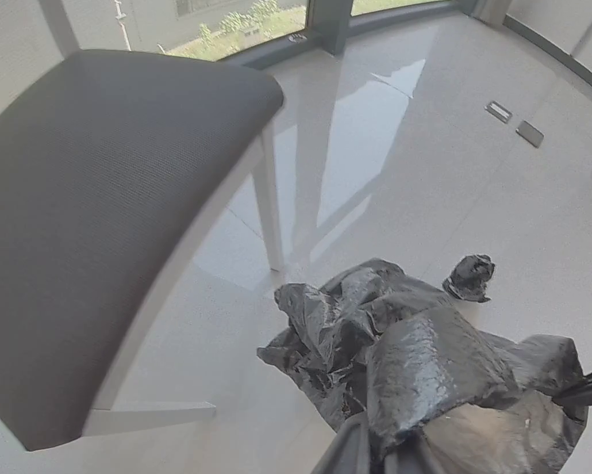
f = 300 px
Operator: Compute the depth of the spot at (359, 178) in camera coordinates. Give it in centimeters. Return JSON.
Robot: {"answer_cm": 81}
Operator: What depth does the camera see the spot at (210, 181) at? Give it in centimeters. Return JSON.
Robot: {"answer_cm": 24}
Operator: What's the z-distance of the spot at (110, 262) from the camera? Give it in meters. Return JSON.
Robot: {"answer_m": 0.19}
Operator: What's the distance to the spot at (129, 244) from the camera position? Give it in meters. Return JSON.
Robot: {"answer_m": 0.20}
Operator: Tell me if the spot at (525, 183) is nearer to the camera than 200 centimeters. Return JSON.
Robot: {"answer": true}
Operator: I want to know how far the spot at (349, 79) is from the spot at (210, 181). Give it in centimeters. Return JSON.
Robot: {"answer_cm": 103}
